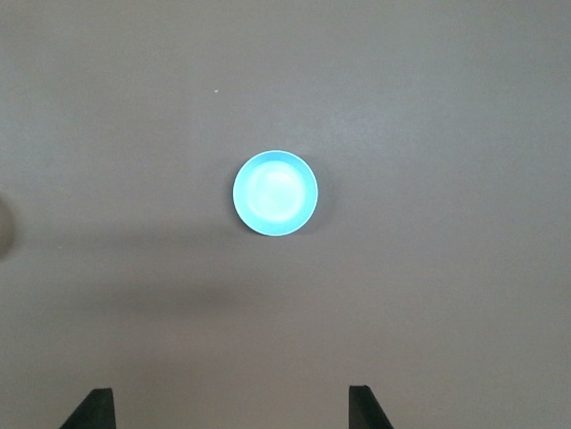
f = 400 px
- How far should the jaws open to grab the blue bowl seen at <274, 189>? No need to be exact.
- 0.12 metres
